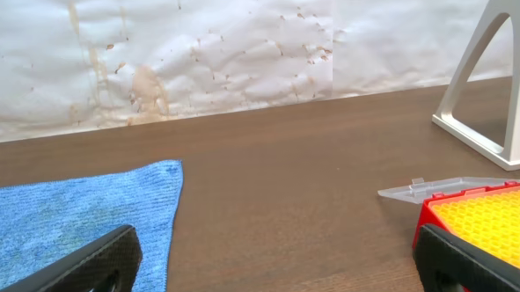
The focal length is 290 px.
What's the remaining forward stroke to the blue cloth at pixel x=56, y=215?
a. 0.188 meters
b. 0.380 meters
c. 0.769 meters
a
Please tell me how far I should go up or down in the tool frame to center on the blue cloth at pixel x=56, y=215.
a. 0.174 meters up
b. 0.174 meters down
b
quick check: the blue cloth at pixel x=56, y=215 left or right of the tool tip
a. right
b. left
b
